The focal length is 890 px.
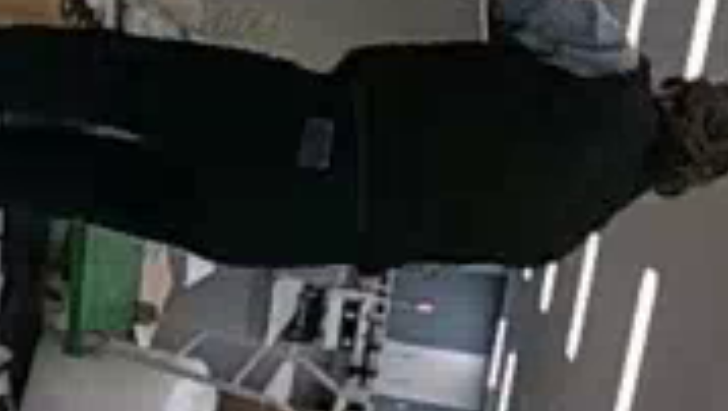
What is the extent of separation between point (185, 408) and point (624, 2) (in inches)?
288.38

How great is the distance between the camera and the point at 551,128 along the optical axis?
1.53 m

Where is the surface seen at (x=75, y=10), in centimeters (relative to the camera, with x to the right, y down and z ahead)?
(-86.4, -59.2, 260.1)

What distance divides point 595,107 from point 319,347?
6667 mm

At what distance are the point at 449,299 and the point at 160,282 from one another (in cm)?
950.7

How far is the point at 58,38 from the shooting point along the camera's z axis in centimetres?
164.1

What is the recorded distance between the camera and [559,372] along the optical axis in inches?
351.61

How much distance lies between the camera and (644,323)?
656.6 cm

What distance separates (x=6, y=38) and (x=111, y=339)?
123.3cm

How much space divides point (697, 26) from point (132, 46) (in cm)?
546.8

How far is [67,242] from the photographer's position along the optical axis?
101.85 inches

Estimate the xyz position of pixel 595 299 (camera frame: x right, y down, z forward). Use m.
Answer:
(1.970, 0.841, 8.235)

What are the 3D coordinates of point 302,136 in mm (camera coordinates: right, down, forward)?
(-110, -118, 1556)

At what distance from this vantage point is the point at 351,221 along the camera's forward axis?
5.200 feet

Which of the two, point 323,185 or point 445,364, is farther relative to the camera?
point 445,364

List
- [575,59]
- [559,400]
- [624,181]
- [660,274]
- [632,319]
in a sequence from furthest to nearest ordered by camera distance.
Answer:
1. [559,400]
2. [632,319]
3. [660,274]
4. [624,181]
5. [575,59]

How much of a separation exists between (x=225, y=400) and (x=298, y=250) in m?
1.76

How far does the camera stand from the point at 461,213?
1.57 meters

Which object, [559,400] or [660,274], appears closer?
[660,274]

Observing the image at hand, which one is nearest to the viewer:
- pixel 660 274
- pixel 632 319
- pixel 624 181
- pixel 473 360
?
pixel 624 181

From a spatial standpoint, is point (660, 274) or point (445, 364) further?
point (445, 364)

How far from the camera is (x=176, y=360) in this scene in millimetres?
2527

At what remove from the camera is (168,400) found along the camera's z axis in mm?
2403
